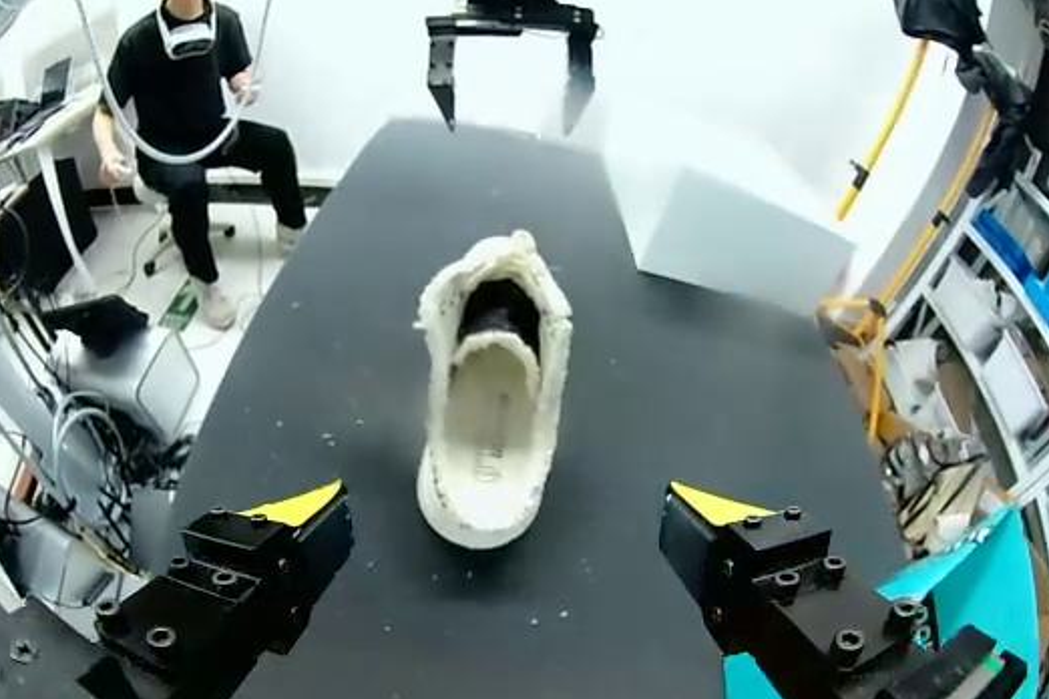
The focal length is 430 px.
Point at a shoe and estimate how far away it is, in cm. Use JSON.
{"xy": [493, 310], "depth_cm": 28.6}
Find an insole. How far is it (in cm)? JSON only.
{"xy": [489, 418], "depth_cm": 28.1}
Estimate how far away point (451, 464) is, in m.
0.25
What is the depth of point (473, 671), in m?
0.19
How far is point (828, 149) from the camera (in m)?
1.37
